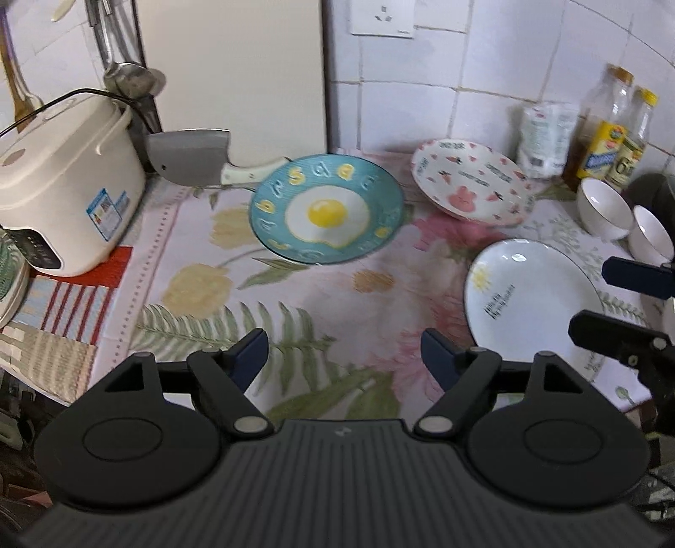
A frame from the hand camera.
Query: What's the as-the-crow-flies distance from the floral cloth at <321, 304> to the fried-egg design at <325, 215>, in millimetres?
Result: approximately 128 millimetres
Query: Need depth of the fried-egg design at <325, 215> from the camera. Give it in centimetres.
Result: approximately 41.5 centimetres
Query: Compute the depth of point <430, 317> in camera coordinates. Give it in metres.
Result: approximately 0.332 metres
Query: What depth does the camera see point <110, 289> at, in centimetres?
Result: approximately 35.5 centimetres
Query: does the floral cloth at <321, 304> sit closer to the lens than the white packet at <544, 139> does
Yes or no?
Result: yes
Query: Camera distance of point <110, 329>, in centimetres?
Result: approximately 31.9 centimetres
